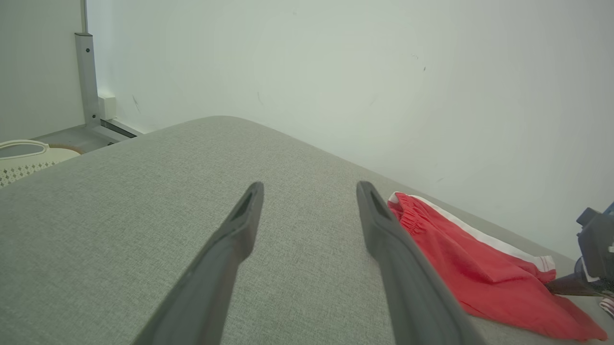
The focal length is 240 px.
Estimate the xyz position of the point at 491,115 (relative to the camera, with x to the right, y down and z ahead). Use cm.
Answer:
(46.6, -17.2, 57.2)

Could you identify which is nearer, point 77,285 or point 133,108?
point 77,285

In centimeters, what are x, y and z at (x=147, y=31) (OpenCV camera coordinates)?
(-50.9, -48.2, 70.6)

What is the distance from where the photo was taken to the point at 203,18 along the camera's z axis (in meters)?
0.650

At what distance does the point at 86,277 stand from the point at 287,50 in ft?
2.113

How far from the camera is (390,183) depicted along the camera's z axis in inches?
19.56

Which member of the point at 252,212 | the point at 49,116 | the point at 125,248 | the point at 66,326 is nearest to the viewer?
the point at 252,212

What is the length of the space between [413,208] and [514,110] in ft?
1.637

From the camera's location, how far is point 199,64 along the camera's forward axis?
707 mm

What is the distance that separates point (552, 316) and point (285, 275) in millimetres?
335

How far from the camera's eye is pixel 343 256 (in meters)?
0.273

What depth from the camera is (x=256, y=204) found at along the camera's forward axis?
9.4 cm

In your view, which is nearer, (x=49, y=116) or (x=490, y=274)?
(x=490, y=274)

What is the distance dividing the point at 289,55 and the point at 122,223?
581 millimetres

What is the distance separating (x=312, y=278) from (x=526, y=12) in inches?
28.06

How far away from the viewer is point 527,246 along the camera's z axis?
1.533 ft

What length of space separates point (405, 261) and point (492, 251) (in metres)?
0.388

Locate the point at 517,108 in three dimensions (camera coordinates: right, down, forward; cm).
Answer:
(51.7, -18.5, 54.9)

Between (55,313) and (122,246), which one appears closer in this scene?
(55,313)

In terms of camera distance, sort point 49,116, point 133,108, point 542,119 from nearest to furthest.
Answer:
point 542,119, point 49,116, point 133,108

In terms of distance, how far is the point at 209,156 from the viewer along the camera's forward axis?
1.202ft

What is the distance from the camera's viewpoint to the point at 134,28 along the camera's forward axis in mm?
711

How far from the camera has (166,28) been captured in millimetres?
686
